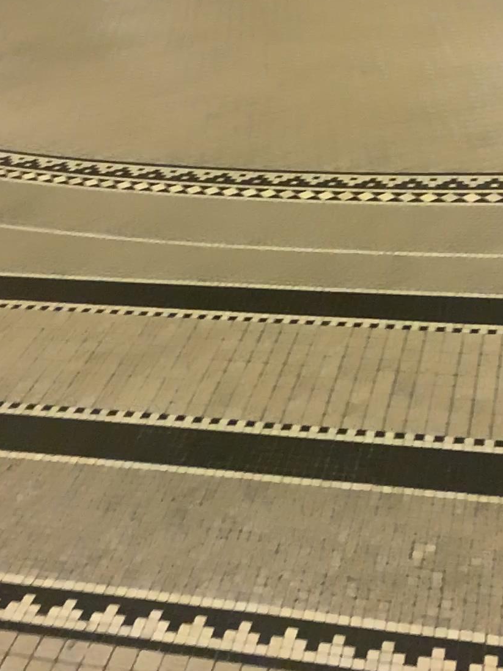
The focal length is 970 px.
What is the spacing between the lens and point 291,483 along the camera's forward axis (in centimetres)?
190

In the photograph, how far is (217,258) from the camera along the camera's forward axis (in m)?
2.71

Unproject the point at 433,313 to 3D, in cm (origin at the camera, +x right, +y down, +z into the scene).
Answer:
(44, -5, 234)

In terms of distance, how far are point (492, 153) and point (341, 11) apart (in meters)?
1.84

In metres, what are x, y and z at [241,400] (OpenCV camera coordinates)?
(-0.02, 0.14, 2.15)

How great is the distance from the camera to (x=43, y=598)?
1723 millimetres

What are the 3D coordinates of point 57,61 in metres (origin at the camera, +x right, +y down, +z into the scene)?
(-0.87, -1.24, 4.43)

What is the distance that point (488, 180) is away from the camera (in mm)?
2931

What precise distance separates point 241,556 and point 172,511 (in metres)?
0.19

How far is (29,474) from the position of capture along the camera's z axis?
2.03 meters

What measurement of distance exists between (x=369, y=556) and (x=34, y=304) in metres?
1.29

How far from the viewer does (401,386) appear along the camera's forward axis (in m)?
2.12

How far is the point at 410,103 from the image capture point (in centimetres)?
354

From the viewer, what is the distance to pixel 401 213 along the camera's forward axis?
2822 millimetres

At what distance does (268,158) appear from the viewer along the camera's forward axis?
3259 millimetres
